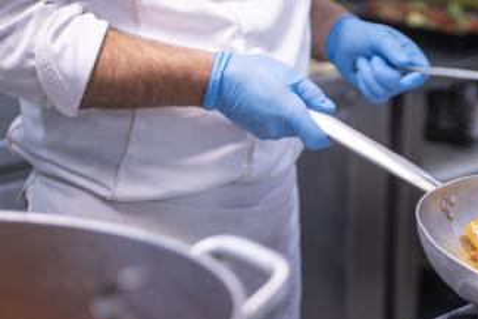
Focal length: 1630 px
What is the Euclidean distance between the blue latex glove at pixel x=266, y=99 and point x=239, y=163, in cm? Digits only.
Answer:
15
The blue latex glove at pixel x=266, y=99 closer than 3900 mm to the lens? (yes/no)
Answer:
yes
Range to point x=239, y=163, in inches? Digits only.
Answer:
68
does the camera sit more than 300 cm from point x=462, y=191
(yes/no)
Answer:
no
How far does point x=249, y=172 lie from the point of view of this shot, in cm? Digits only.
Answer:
175
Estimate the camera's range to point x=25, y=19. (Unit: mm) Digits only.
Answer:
1571
